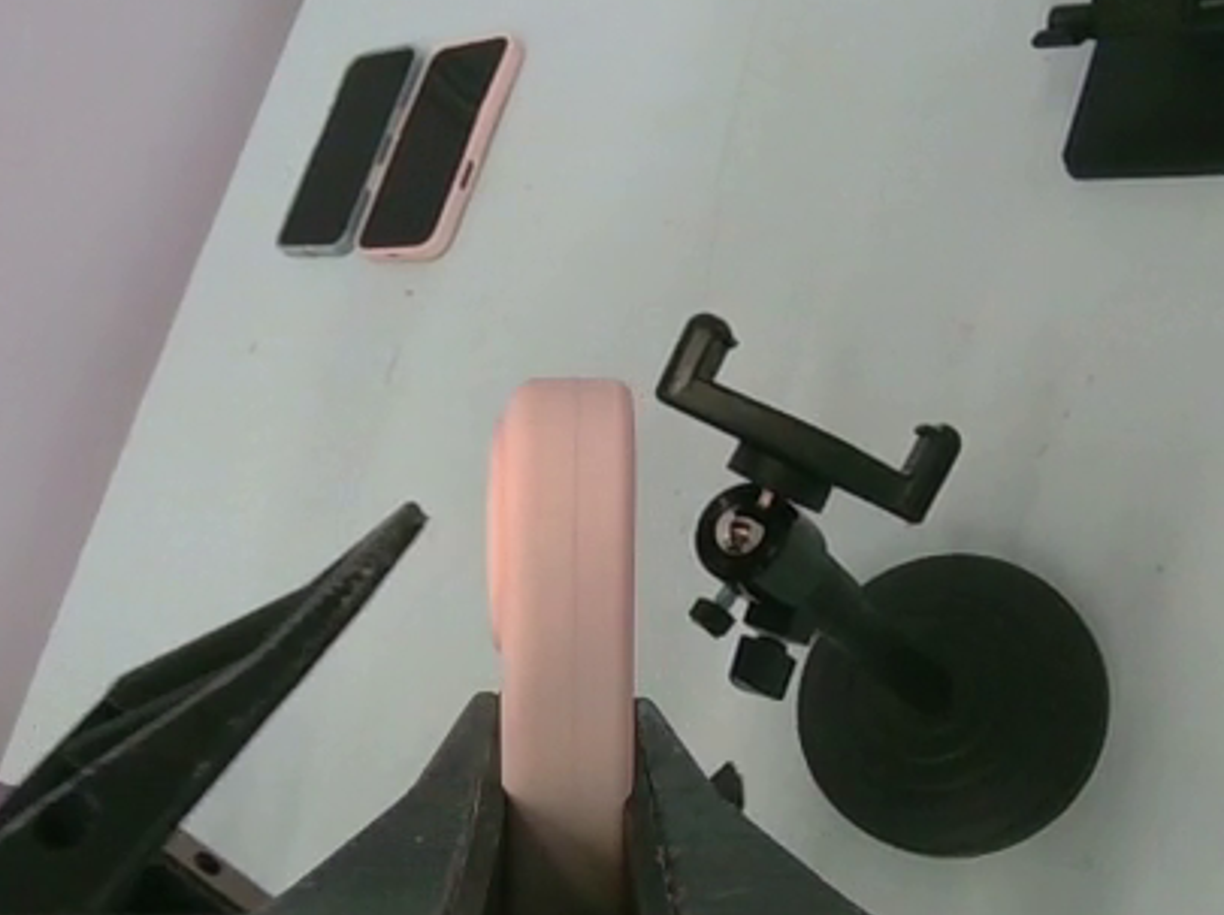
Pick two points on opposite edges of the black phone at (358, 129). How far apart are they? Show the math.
Real span ≈ 15.1 cm
Opposite edges: (309, 254), (391, 49)
Apparent span = √((391 - 309)² + (254 - 49)²) = 221 px
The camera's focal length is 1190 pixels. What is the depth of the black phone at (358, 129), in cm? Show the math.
Depth = focal length × real span / apparent span = 1190 × 15.1 / 221 = 81.3 cm
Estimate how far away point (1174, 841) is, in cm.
38.2
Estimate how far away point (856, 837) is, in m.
0.443
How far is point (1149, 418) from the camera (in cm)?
43.1
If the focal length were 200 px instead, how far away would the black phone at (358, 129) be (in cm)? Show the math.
Depth = focal length × real span / apparent span = 200 × 15.1 / 221 = 13.7 cm
